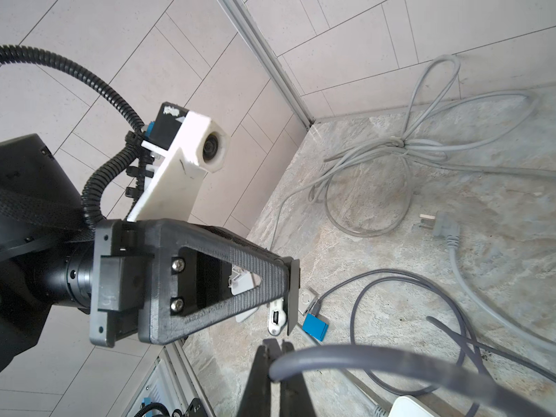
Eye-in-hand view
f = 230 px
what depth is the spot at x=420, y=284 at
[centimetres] ~34.1 cm.
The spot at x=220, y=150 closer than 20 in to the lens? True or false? True.
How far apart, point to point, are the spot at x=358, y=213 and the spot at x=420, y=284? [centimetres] ~16.8 cm.
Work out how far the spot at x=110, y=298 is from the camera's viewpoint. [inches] ~4.9 in.
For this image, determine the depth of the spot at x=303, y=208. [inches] ~22.9 in.
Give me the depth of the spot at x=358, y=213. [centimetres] ~47.3 cm.
